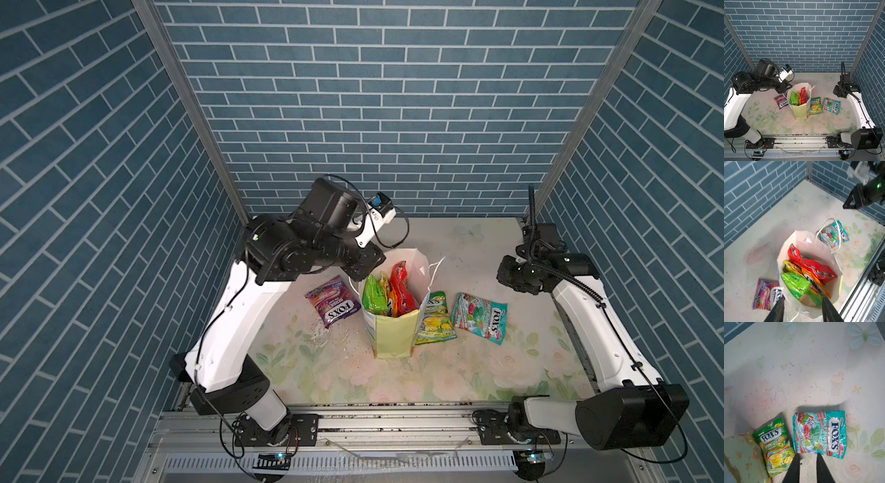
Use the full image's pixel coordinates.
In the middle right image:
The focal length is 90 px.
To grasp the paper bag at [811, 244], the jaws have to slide right.
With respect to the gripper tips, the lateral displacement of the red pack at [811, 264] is 0.035 m right.
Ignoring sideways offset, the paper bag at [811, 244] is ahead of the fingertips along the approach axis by 0.253 m.
